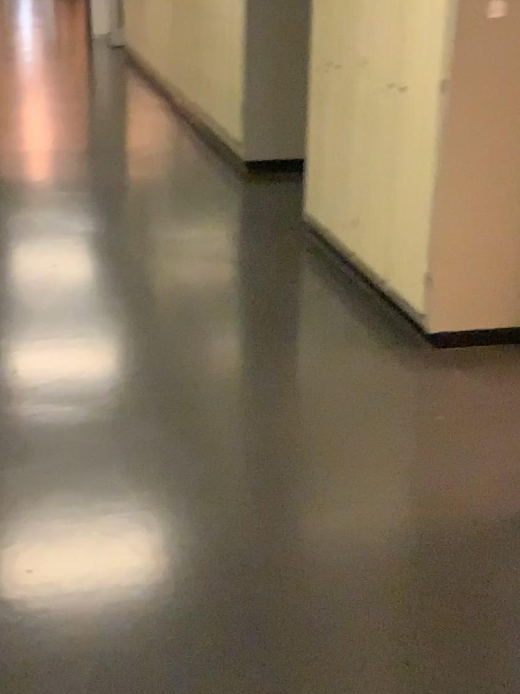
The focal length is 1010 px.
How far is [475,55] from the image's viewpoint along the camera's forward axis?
3.37 metres

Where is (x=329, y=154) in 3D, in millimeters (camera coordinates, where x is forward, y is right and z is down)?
(4748, 330, -911)

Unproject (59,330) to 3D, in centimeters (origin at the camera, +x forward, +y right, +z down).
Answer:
(386, -77, -7)

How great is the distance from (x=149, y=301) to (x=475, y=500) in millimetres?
1861

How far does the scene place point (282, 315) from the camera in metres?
4.03

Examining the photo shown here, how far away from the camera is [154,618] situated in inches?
89.0

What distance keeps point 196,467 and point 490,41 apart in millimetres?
1737

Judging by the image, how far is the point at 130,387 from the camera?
11.1 feet

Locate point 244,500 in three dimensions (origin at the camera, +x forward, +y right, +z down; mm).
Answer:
(2731, -43, 409)

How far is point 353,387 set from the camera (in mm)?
3415

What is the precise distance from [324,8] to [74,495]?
287 centimetres

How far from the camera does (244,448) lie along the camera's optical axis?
3.00 m

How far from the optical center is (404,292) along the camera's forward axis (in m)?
3.86

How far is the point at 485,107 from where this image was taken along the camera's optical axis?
346 cm

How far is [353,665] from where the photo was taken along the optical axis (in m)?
2.13
